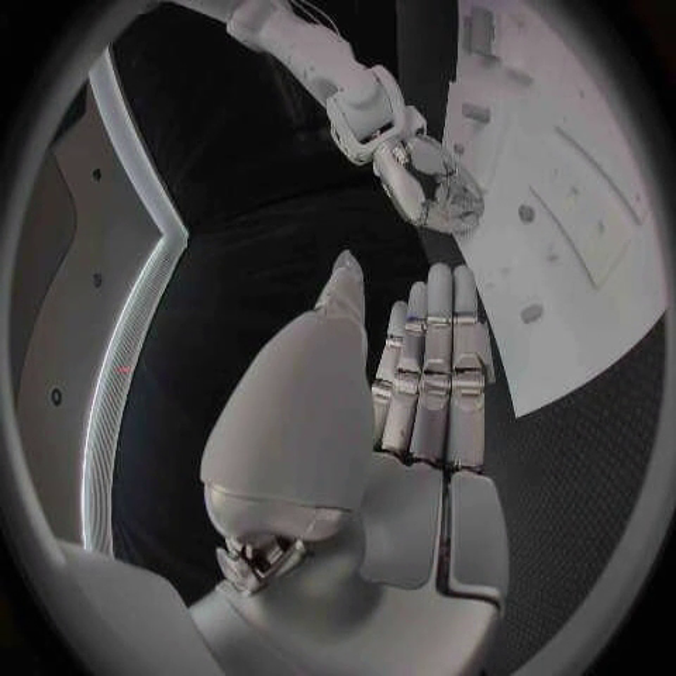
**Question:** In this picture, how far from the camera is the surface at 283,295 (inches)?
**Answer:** Close to 36.5 inches.

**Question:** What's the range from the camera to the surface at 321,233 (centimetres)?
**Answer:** I'd estimate 109.6 centimetres.

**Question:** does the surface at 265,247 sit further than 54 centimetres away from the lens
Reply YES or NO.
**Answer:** YES.

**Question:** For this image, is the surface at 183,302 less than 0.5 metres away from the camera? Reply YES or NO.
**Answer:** NO.

